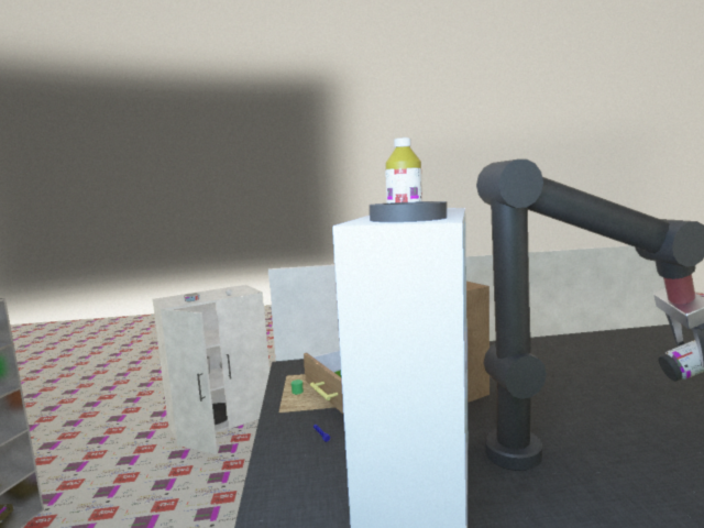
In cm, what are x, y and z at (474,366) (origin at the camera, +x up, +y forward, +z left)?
(-27.8, 120.0, -33.0)

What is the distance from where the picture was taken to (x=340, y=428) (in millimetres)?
1119

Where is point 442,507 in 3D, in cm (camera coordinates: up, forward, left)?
(-34.0, 62.4, -12.6)

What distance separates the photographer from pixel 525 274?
86.3cm

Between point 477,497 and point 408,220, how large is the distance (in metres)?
0.568

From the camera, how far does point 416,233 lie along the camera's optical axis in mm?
569

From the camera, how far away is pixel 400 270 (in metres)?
0.582

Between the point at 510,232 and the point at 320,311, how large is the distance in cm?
110.6

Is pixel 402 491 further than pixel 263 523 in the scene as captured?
No

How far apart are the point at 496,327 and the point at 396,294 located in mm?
406

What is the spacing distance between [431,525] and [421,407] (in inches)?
7.00

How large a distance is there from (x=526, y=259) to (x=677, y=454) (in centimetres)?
54.0

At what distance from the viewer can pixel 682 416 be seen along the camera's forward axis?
3.468 ft

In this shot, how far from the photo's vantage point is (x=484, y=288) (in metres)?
1.183

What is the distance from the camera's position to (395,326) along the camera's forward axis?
0.597 meters

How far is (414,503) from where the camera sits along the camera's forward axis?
634mm

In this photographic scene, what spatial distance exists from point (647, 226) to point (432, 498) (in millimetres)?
653

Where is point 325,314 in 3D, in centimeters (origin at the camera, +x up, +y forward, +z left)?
(-20.3, 183.6, 10.8)

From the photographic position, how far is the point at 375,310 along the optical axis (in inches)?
23.62
